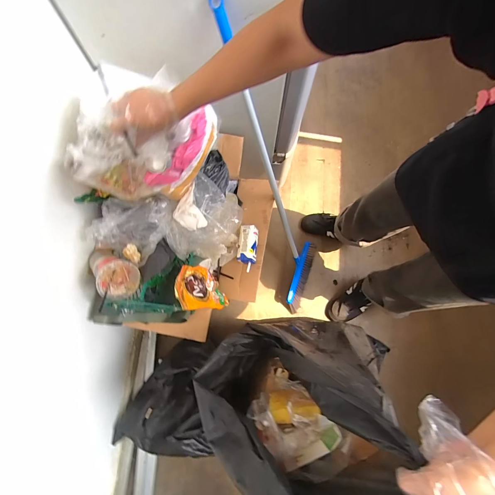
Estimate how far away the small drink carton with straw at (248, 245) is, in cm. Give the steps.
Opposite edges: (251, 224), (247, 271)
Actual size ≈ 13.4 cm
Apparent size = √((251 − 247)² + (271 − 224)²) = 47 px
Focal length ≈ 270 px
Distance from the camera = focal length × actual size / apparent size = 270 × 13.4 / 47 = 77.0 cm
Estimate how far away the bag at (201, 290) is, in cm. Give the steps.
Opposite edges: (174, 295), (225, 295)
Actual size ≈ 13.2 cm
Apparent size = 225 − 174 = 51 px
Distance from the camera = focal length × actual size / apparent size = 270 × 13.2 / 51 = 69.9 cm
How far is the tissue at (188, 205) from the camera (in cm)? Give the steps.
Opposite edges: (192, 182), (206, 225)
Actual size ≈ 10.6 cm
Apparent size = √((206 − 192)² + (225 − 182)²) = 45 px
Distance from the camera = focal length × actual size / apparent size = 270 × 10.6 / 45 = 63.6 cm
